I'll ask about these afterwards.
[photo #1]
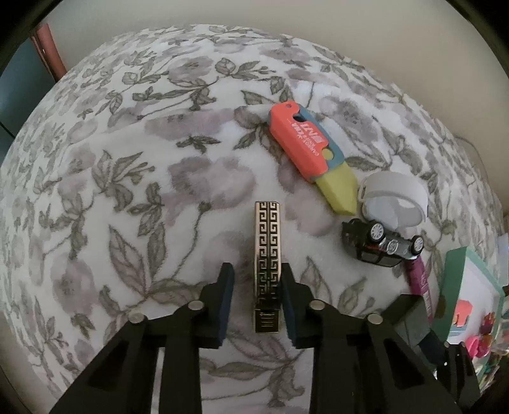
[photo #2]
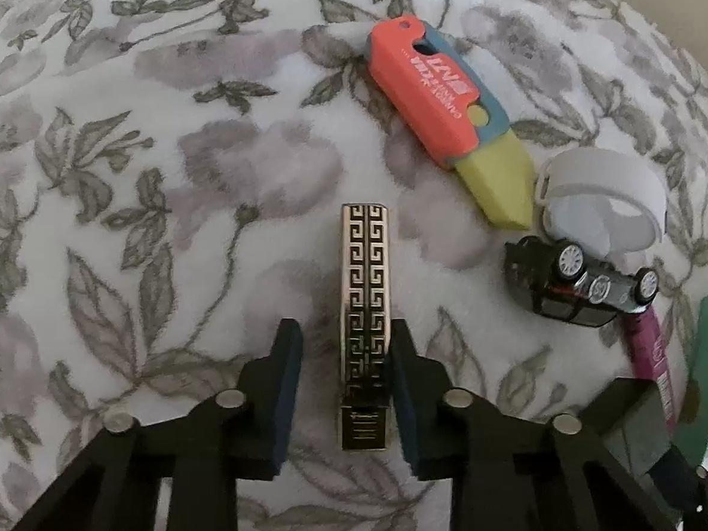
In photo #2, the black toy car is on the right.
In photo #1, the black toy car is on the right.
